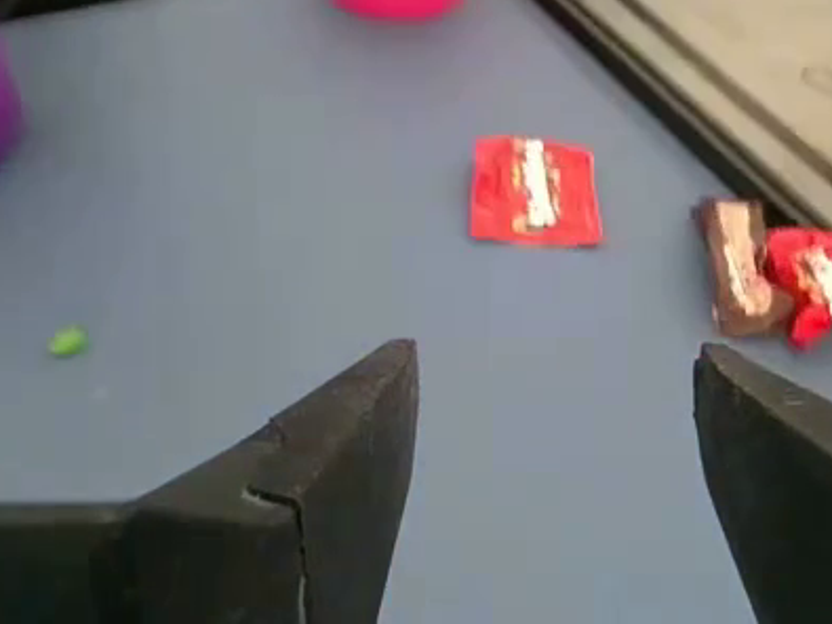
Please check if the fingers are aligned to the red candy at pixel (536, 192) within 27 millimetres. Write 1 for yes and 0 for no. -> 0
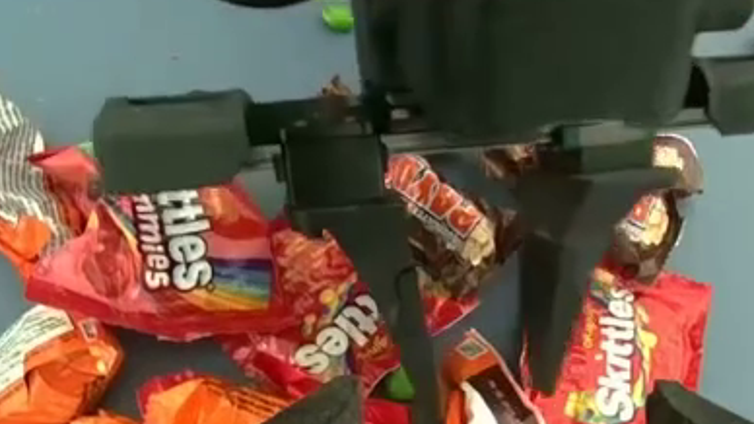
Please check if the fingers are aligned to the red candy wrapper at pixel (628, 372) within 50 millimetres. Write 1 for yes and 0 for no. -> 0
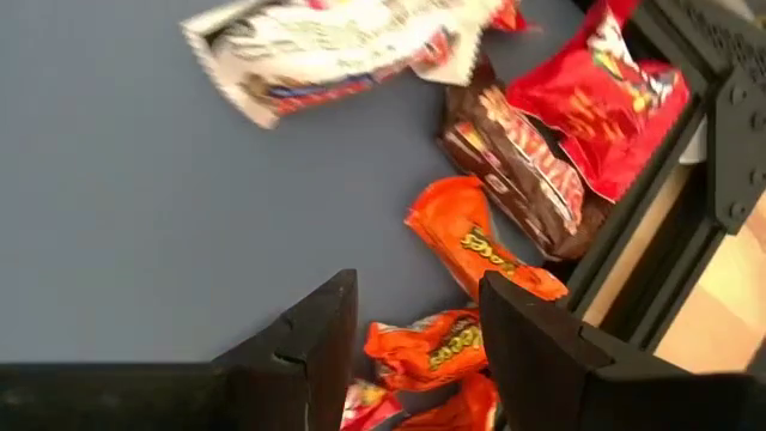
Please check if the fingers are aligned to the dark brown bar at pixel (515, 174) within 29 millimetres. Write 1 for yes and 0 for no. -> 0
